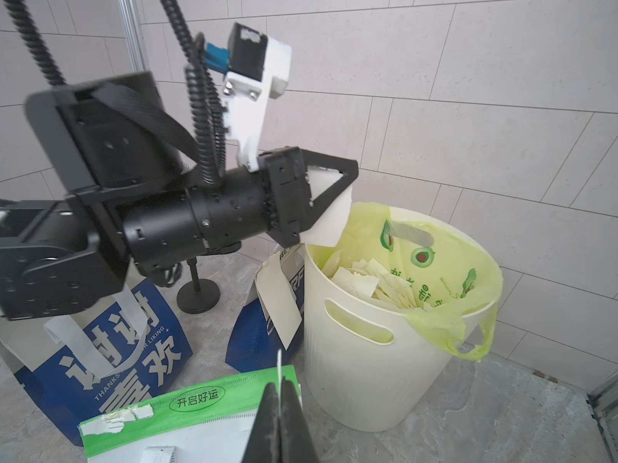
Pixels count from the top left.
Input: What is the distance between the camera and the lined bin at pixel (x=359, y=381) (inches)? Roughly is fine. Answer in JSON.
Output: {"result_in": 15}
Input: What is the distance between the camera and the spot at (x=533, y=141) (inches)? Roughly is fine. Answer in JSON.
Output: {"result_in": 19}
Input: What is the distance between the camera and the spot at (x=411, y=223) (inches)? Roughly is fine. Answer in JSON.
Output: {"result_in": 19}
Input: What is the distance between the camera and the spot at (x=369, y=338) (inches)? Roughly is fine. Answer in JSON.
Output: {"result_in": 14}
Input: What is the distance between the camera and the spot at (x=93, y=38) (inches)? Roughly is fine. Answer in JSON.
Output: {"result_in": 24}
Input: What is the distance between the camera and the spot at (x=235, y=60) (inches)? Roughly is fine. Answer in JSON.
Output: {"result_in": 7}
